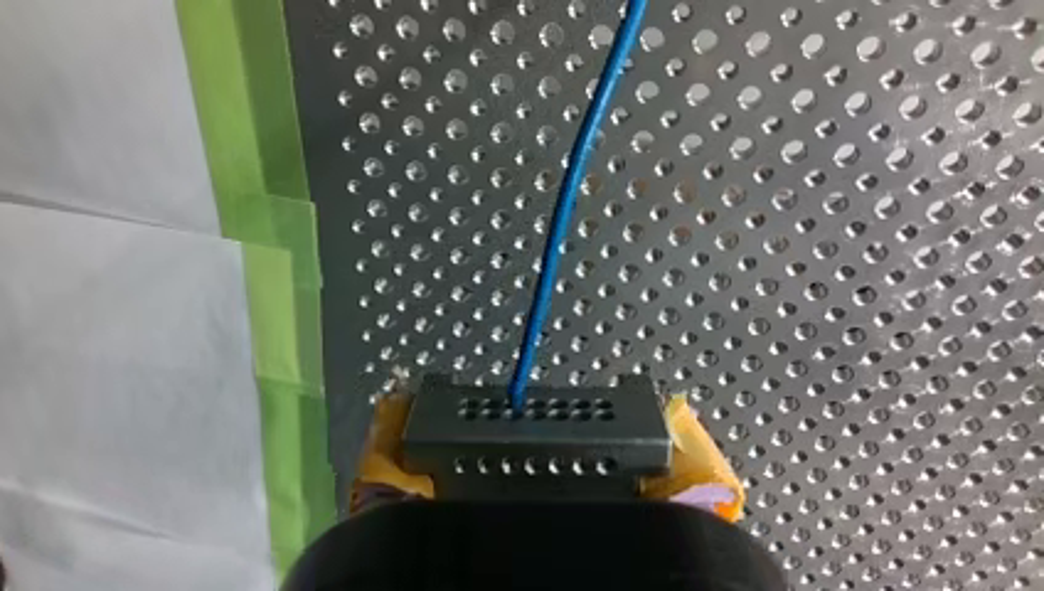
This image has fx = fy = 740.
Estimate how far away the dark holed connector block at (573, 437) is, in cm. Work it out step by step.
True size ≈ 4.1 cm
Endpoints: (404, 436), (668, 439)
Apparent size = √((668 - 404)² + (439 - 436)²) = 264 px
Depth = focal length × true size / apparent size = 740 × 4.1 / 264 = 11.5 cm
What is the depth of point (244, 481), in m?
0.456
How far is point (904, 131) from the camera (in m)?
0.287
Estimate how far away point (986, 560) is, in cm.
37.2
